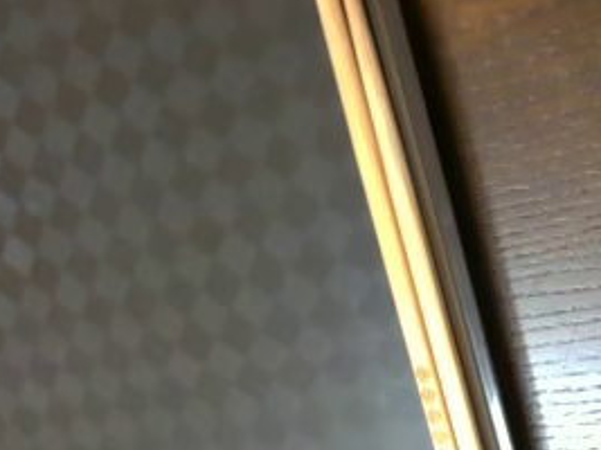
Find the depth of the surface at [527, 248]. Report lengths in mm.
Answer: Around 208 mm
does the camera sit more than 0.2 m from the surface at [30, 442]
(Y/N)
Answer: Y
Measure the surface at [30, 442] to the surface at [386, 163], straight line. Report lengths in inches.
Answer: Around 7.5 in
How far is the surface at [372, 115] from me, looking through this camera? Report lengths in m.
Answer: Around 0.215 m
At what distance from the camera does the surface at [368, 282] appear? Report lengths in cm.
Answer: Around 23.0 cm
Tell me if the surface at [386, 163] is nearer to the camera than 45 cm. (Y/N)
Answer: Y
